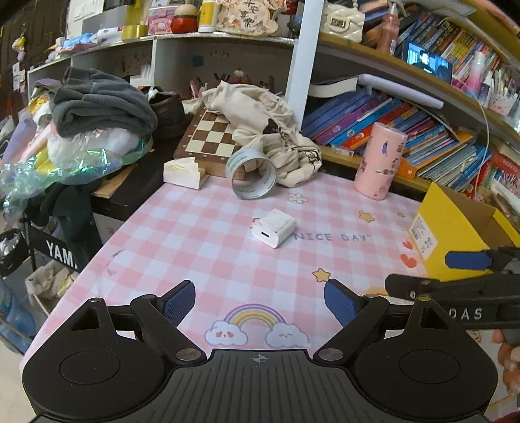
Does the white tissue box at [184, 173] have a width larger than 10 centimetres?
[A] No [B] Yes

A

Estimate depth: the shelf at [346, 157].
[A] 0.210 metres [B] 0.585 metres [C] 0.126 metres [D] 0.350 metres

B

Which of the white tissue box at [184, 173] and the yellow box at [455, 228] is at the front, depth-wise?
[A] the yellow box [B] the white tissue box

A

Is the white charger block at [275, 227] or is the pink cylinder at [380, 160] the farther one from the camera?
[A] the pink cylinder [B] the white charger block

A

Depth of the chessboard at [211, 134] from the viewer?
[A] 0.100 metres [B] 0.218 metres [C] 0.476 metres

C

